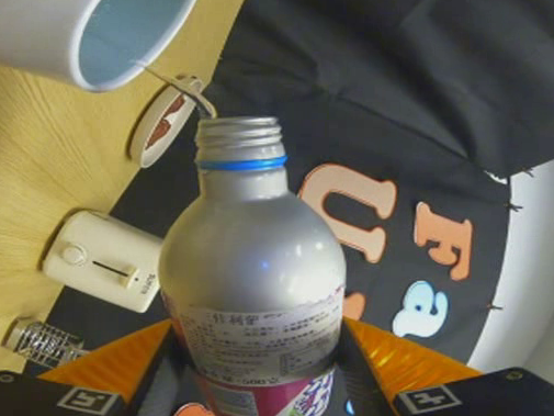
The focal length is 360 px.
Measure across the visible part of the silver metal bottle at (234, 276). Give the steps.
Actual size ≈ 6.0 cm
Opposite edges: (159, 276), (345, 276)
Size in pixels = 345 - 159 = 186 px
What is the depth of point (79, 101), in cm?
33.1
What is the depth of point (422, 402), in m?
0.069
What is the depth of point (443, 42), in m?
0.720
